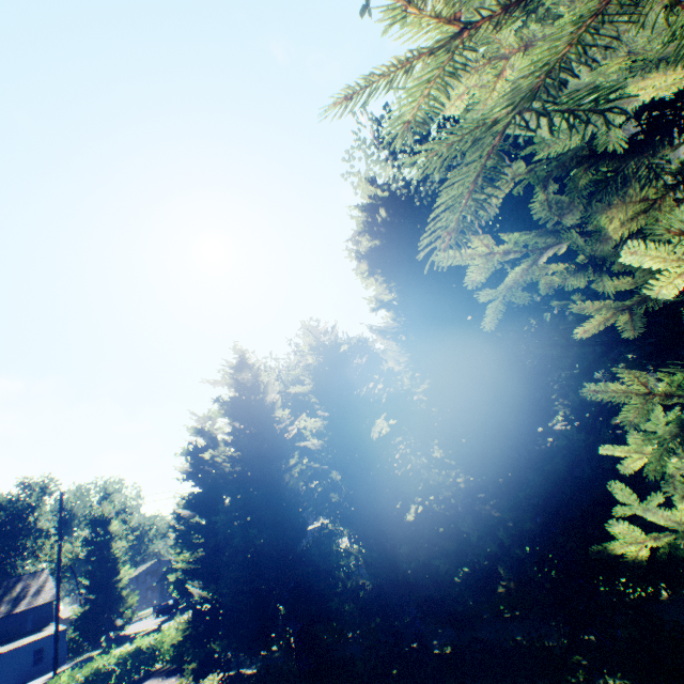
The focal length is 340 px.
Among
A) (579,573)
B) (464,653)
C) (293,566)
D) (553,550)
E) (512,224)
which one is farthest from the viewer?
(512,224)

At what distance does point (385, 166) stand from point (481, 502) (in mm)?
20191

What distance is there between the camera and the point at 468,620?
989 centimetres

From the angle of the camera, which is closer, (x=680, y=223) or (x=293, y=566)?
(x=680, y=223)

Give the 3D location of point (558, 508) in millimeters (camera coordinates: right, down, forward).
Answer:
(4961, 3810, 7840)

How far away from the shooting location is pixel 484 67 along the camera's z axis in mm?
2039

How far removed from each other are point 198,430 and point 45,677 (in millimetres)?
40090

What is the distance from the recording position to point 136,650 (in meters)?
21.1

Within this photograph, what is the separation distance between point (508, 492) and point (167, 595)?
92082mm

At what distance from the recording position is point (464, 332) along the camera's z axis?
11.0 metres

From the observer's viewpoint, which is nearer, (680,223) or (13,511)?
(680,223)

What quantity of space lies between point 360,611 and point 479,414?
689 cm

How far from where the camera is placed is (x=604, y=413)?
8938 mm

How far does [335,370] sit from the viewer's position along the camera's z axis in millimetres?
14422

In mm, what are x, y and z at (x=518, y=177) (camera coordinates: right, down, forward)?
(1693, -1570, 3273)

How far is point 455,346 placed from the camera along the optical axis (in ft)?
33.8

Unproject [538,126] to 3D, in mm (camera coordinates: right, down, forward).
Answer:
(646, -709, 1126)

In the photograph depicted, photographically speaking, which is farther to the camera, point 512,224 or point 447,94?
point 512,224

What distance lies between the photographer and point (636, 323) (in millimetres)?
3752

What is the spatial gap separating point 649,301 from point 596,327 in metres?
0.54

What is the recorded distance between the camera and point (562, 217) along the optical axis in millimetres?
2973

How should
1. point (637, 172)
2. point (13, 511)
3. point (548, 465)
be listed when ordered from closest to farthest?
point (637, 172) < point (548, 465) < point (13, 511)

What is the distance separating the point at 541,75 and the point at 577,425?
9.76 m
